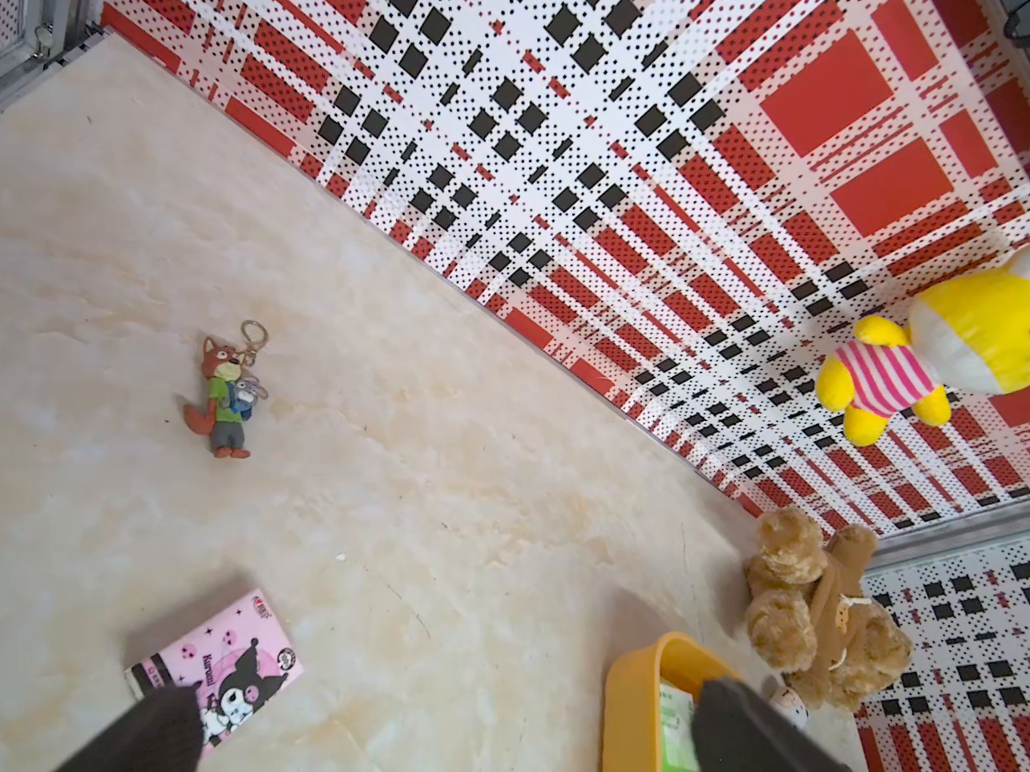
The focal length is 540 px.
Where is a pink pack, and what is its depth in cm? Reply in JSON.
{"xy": [232, 656], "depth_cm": 28.8}
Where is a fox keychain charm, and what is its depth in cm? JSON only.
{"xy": [237, 393], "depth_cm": 36.5}
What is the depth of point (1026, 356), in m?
0.462
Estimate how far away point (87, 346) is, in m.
0.336
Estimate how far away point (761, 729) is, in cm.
8.0
